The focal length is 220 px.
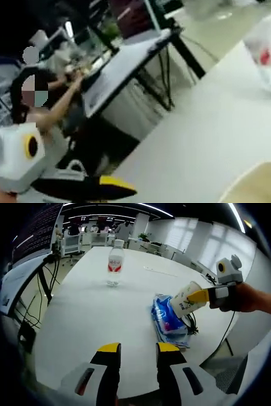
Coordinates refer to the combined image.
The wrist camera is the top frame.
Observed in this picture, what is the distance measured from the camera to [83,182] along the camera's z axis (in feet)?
0.853

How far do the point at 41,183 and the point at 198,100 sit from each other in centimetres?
35.5

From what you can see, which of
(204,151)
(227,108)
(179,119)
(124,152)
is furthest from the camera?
(124,152)

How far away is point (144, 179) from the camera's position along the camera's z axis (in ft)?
1.308

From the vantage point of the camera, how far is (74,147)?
1444 millimetres

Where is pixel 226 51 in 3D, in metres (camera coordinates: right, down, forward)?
(0.999, -0.576, 2.236)

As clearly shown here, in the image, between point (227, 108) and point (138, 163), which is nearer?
point (227, 108)

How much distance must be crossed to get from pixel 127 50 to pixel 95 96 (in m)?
0.215

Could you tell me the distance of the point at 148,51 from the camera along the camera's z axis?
47.3 centimetres

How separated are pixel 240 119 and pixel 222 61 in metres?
0.242

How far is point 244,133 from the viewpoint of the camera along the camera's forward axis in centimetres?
29.2

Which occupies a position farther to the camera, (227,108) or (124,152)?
(124,152)

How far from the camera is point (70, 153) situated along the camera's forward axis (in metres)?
1.399

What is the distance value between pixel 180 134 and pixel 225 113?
0.100 meters

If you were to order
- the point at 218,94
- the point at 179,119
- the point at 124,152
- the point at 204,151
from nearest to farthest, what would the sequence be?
the point at 204,151 < the point at 218,94 < the point at 179,119 < the point at 124,152

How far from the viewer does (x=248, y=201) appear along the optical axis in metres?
0.100

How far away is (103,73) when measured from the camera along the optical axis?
0.716 m

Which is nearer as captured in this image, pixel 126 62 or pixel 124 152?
pixel 126 62

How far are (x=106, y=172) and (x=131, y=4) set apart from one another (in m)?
1.201

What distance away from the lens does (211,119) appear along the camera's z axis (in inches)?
14.94

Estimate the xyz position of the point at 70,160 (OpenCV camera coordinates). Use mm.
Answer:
(-445, 373, 1357)

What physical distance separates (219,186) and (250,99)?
0.553 feet

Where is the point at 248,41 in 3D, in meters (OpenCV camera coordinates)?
(0.152, -0.087, 0.264)
